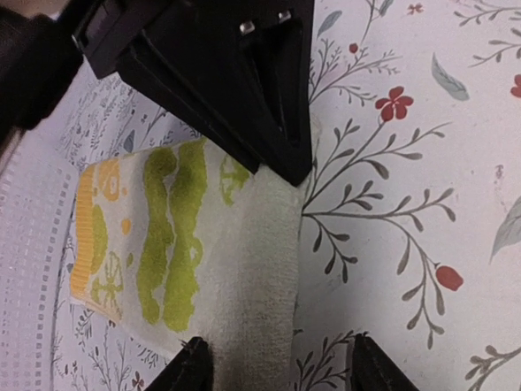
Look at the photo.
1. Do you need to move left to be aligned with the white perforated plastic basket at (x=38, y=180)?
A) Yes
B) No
A) Yes
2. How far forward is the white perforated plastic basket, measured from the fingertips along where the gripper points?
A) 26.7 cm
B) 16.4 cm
B) 16.4 cm
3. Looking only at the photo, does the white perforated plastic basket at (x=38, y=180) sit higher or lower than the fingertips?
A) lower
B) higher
B) higher
